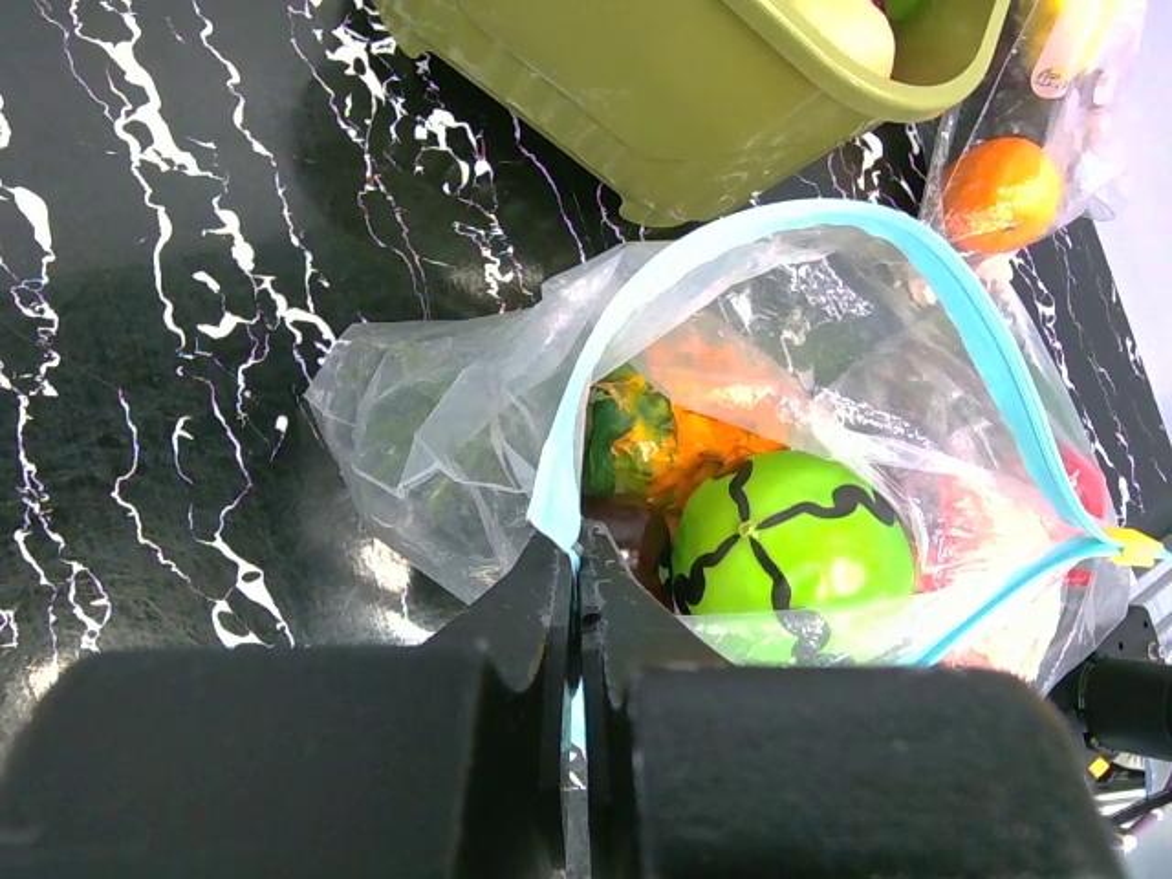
Test: the green ball at pixel (788,531) width greater than 10 cm? (Y/N)

N

Is the round yellow-orange fruit at pixel (1002,187) more than 20 cm wide, edge to edge? (Y/N)

N

In this picture, how far from the camera is the round yellow-orange fruit at pixel (1002,187)? Tell me briefly.

Roughly 47.1 cm.

depth of the green bin at pixel (693,101)
Tell me briefly.

Roughly 29.4 cm.

